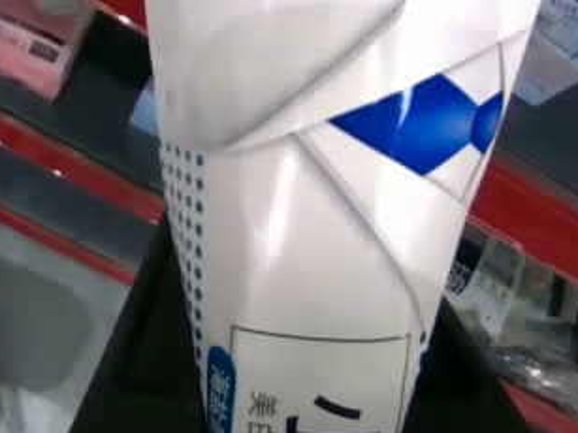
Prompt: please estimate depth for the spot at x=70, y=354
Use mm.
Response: 1112 mm.

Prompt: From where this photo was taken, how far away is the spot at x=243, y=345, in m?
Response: 0.069 m.

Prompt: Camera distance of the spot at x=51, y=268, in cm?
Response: 111.0 cm.

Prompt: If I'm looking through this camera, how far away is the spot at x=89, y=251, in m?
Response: 1.066 m.

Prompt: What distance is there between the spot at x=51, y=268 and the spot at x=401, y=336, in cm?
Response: 114.1 cm.

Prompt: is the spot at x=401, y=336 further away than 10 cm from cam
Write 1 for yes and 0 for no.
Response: 0

